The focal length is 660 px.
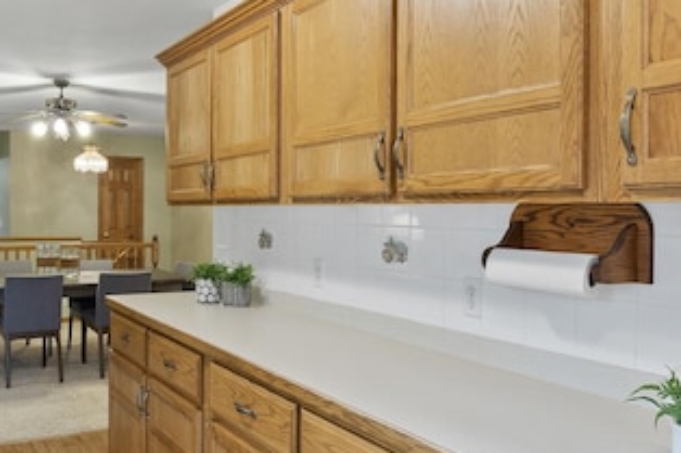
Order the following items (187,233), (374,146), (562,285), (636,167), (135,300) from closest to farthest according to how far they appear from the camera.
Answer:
(636,167)
(562,285)
(374,146)
(135,300)
(187,233)

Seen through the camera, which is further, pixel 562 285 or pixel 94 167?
pixel 94 167

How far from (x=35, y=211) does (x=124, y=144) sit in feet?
5.23

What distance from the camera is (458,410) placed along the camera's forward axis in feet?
5.03

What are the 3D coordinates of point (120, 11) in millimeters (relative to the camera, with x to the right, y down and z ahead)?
(-1161, -1134, 3307)

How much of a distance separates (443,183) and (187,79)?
5.72 ft

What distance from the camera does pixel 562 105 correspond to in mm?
1494

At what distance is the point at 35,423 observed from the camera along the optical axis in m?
3.87

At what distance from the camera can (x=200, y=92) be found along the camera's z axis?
296 centimetres

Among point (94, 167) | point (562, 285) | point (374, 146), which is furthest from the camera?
point (94, 167)

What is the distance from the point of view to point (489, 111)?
5.38 feet

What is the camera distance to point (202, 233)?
846cm

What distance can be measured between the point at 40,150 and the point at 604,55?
789cm

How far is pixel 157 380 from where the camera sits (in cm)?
249

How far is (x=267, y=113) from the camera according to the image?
8.20 ft

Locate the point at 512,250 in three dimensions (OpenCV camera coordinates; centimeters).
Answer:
(43, 6, 185)

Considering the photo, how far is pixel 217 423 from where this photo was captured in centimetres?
206

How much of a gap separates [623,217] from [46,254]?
201 inches

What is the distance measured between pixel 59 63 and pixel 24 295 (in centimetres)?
172

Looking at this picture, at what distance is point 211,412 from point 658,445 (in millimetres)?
1241

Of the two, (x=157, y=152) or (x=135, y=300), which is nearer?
(x=135, y=300)

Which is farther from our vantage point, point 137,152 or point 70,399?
point 137,152

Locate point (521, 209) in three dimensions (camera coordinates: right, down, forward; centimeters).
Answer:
(47, -5, 194)
